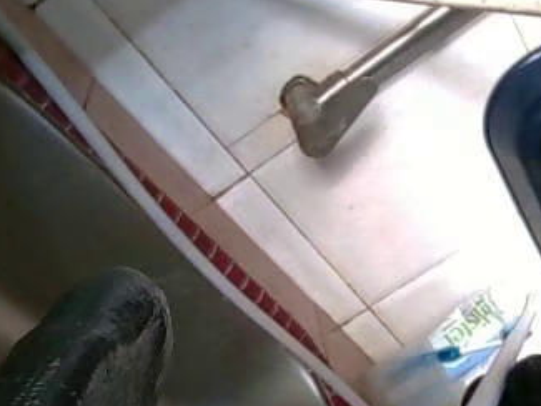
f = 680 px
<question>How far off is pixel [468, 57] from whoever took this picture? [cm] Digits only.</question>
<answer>52.2</answer>
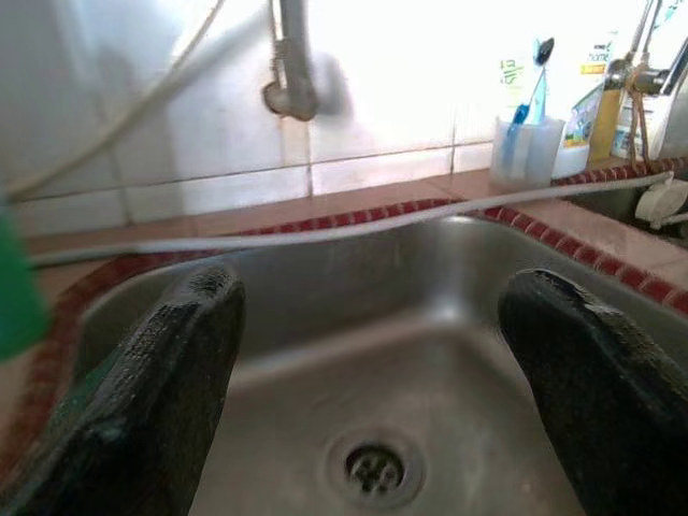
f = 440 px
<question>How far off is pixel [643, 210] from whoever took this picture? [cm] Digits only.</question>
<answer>59.1</answer>
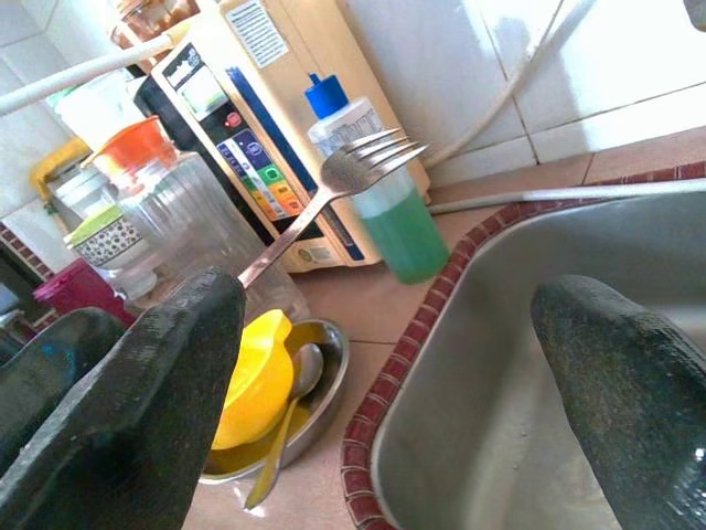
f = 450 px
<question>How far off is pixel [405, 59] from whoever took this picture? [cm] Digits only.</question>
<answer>48.5</answer>
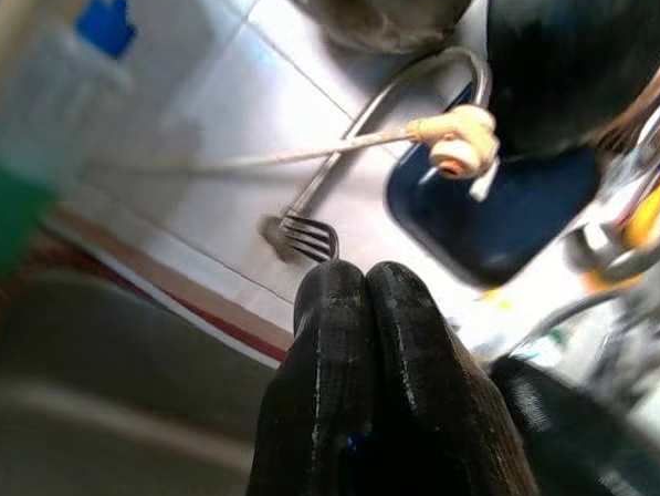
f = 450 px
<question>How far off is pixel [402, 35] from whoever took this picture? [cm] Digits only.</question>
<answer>42.3</answer>
